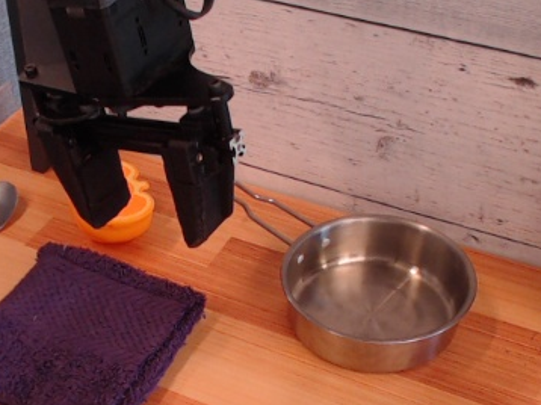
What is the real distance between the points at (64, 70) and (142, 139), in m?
0.048
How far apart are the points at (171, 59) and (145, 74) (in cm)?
1.7
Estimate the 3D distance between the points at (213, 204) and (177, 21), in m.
0.072
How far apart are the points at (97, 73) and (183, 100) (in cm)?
3.6
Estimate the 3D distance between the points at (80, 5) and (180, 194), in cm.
7.8
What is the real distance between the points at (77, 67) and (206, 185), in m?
0.065
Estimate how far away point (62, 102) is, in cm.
38.0
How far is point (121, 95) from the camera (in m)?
0.345
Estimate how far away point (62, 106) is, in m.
0.376
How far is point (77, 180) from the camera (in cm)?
38.7
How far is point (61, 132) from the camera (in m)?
0.375
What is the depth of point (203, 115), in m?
0.345
